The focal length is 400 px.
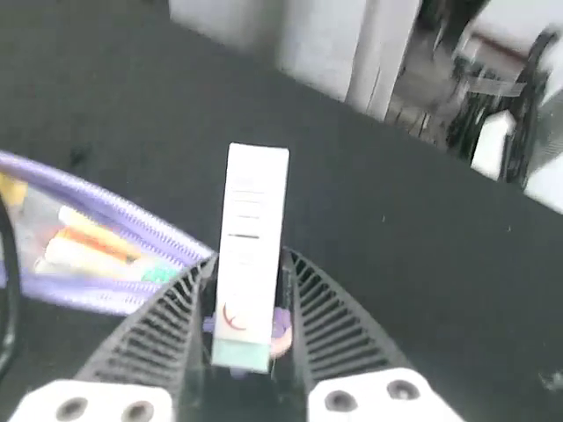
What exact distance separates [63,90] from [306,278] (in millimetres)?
362

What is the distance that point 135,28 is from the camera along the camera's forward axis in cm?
42.6

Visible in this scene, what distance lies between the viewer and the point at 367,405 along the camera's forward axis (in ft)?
0.24

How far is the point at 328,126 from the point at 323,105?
2.7cm

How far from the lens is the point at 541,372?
34.2cm

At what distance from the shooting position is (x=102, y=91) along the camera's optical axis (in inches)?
15.29

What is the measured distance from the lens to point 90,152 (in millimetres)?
362

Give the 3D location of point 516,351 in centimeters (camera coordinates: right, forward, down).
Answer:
(20.8, 34.7, 12.5)

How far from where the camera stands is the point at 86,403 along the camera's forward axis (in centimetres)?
7.4

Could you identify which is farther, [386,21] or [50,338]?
[386,21]

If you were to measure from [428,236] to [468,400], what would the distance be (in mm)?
140

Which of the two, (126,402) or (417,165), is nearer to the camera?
(126,402)

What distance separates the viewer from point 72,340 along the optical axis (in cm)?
30.1

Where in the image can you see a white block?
(253, 212)

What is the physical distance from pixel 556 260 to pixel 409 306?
0.536 ft

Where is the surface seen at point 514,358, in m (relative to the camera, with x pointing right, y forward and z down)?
(0.204, 0.344, 0.130)

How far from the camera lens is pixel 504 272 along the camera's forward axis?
37.6 centimetres

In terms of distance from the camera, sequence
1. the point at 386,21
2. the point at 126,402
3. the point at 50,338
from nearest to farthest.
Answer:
the point at 126,402
the point at 50,338
the point at 386,21
